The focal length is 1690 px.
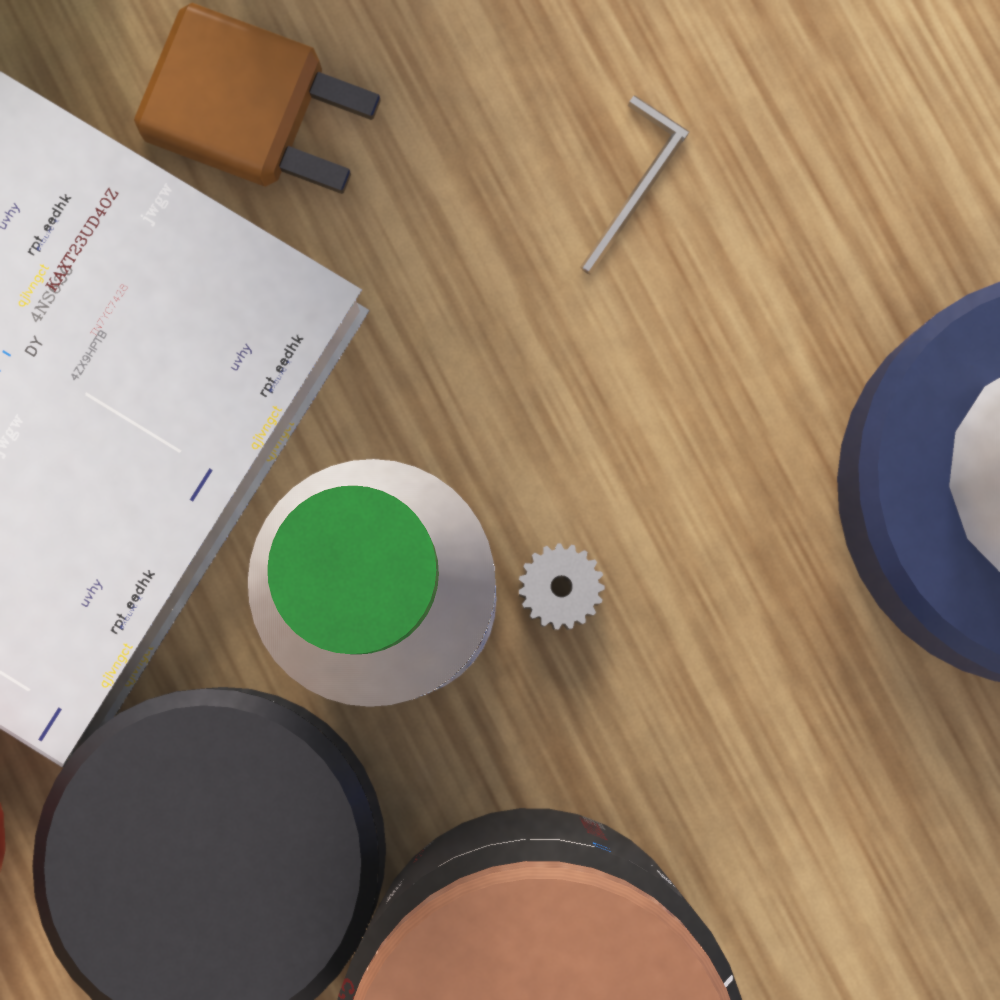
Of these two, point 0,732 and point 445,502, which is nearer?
point 445,502

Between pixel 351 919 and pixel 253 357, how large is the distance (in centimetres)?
14.2

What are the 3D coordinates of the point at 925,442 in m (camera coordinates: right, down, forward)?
(0.106, -0.014, 0.421)

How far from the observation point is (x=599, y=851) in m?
0.36

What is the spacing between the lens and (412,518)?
301 millimetres

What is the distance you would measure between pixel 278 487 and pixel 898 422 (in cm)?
16.3

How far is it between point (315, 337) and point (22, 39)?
125 mm

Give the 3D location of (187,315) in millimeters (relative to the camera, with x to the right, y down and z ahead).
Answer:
(-80, -47, 433)

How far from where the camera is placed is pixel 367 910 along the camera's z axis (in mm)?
413

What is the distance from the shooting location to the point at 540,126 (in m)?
0.47

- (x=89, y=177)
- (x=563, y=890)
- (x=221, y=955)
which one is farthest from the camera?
(x=89, y=177)

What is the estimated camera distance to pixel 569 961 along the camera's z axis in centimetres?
33.8

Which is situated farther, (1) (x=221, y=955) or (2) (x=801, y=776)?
(2) (x=801, y=776)

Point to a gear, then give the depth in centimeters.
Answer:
[568, 571], 43.7 centimeters

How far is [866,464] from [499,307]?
108 mm

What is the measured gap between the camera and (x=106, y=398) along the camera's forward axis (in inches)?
16.95

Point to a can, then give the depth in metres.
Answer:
(209, 852), 0.411 metres

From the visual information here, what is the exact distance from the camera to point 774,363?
1.504 ft

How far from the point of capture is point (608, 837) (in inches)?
15.80
